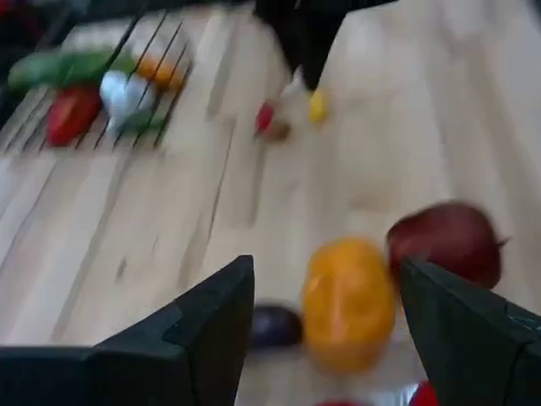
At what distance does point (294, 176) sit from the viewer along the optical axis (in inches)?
14.57

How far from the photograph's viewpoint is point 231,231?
35.1 cm

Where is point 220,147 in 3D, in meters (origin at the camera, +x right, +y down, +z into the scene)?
(-0.056, -0.063, 0.421)

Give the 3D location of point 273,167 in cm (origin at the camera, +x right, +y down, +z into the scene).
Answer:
(0.4, -3.7, 38.4)

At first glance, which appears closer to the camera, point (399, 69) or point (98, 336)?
point (98, 336)

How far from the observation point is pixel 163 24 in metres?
0.61

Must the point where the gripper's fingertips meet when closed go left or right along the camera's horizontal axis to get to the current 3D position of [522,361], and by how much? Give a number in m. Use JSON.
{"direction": "right", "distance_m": 0.022}

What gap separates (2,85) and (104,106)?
20.0cm

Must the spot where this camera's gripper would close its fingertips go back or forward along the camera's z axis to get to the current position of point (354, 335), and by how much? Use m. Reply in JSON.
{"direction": "forward", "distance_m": 0.113}

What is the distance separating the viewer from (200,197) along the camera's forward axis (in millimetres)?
384

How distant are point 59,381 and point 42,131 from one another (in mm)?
570

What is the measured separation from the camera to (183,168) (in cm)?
41.4

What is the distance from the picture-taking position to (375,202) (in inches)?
12.99

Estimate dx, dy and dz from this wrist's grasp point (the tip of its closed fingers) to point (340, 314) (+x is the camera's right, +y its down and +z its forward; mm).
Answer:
(27, 50, 118)

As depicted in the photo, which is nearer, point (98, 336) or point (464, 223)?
point (464, 223)

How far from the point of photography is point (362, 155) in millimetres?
365

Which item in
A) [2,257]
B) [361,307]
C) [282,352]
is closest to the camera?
[361,307]

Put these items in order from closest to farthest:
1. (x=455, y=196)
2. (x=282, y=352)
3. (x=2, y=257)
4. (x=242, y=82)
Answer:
(x=282, y=352)
(x=455, y=196)
(x=2, y=257)
(x=242, y=82)

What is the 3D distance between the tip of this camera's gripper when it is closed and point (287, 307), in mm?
171

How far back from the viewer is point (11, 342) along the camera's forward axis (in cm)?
34.1

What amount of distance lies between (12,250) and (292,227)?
303 millimetres

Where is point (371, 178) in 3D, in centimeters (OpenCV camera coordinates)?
(9.7, -2.3, 34.6)

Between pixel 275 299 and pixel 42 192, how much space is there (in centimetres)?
32.3

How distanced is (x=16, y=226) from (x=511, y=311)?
1.599 ft

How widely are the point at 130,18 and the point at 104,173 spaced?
36.0 cm

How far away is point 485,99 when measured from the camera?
0.37 meters

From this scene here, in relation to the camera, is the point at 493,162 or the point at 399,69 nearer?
the point at 493,162
